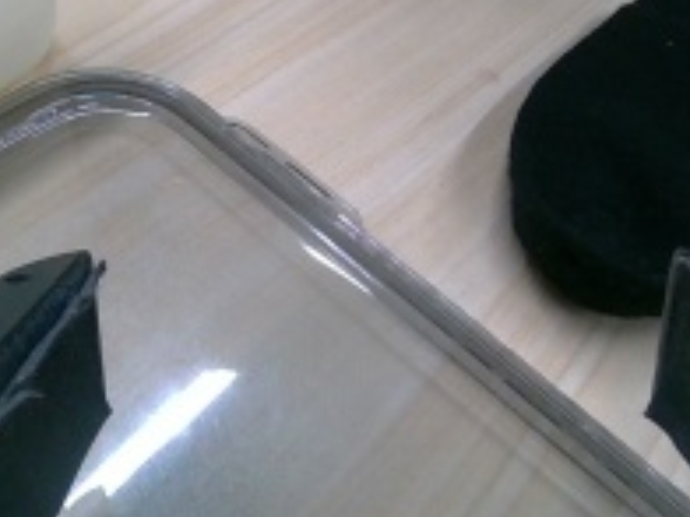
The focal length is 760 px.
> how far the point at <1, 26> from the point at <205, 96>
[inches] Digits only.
2.0
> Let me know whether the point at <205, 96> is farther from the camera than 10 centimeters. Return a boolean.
true
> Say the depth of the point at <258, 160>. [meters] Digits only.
0.179
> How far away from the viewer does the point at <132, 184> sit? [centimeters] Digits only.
16.8
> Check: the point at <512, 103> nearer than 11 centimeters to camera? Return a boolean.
false
